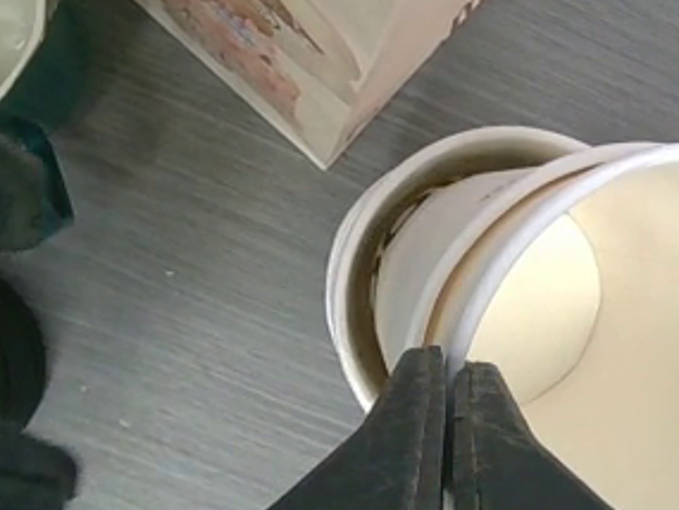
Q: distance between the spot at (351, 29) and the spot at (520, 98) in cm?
around 21.6 cm

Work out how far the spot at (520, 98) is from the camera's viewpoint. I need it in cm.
around 40.9 cm

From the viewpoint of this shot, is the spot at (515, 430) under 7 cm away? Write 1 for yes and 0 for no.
0

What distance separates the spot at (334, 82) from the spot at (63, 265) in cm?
around 18.4 cm

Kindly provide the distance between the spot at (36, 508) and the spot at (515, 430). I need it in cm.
around 5.8 cm

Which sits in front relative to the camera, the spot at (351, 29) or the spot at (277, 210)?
the spot at (351, 29)

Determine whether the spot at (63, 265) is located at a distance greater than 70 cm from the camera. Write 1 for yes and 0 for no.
0

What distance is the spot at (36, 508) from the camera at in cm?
around 11.6 cm

